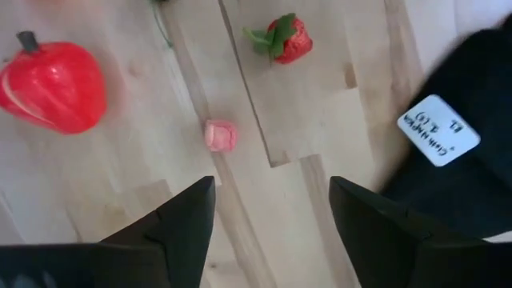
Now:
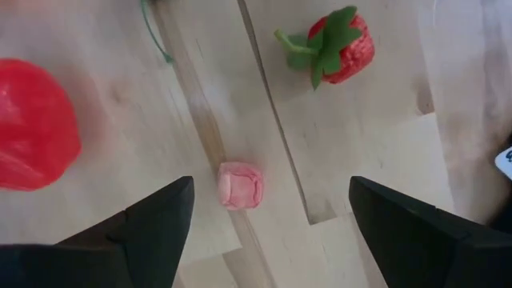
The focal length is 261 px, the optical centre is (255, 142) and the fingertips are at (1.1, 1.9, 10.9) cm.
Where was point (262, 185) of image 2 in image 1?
[235, 134]
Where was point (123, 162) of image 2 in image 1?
[136, 118]
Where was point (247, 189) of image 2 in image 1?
[225, 136]
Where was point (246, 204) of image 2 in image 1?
[224, 146]
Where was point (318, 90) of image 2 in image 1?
[275, 69]
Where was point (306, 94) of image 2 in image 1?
[266, 72]
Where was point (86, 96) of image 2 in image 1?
[110, 71]
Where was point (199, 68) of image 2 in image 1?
[192, 52]
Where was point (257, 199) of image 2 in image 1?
[232, 143]
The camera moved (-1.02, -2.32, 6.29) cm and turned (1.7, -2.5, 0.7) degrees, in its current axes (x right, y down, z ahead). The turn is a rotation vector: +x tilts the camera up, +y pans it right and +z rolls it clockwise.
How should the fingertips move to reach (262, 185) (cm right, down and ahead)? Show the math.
Match in image 1: (235, 134)
Lens distortion: small
Corrected for the turn = (235, 134) rotated by (-1.7, 2.5, -0.7) degrees = (246, 142)
Parallax in y = 142 - 185 = -43 px
Pixels from centre = 142 - 142 = 0 px
Depth = (focal length * move down - pixels from centre * move ahead) / parallax = (261 * (-2.32) - 0 * 6.29) / (-43) = (-605.52 - 0) / (-43) = -605.52 / (-43) = 14.1 cm
Right of the camera = (x - centre x) * depth / focal length = (262 - 255) * 14.1 / 261 = 0.4 cm
Down from the camera = (y - centre y) * depth / focal length = (185 - 142) * 14.1 / 261 = 2.3 cm
Offset = (right, down, depth) - fingertips = (0.4, 2.3, 14.1) - (1.1, 1.9, 10.9) = (-0.7, 0.4, 3.2) cm
Is that point where the fingertips would close? no
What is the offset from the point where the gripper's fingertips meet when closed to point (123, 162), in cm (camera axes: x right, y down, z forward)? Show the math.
Match in image 1: (136, 118)
Lens distortion: small
Corrected for the turn = (136, 118) rotated by (-1.7, 2.5, -0.7) degrees = (150, 128)
Parallax in y = 128 - 162 = -34 px
Pixels from centre = 128 - 142 = -14 px
Depth = (focal length * move down - pixels from centre * move ahead) / parallax = (261 * (-2.32) - (-14) * 6.29) / (-34) = (-605.52 - (-88.06)) / (-34) = -517.46 / (-34) = 15.2 cm
Right of the camera = (x - centre x) * depth / focal length = (123 - 255) * 15.2 / 261 = -7.7 cm
Down from the camera = (y - centre y) * depth / focal length = (162 - 142) * 15.2 / 261 = 1.2 cm
Offset = (right, down, depth) - fingertips = (-7.7, 1.2, 15.2) - (1.1, 1.9, 10.9) = (-8.8, -0.7, 4.3) cm
Is that point where the fingertips would close? no
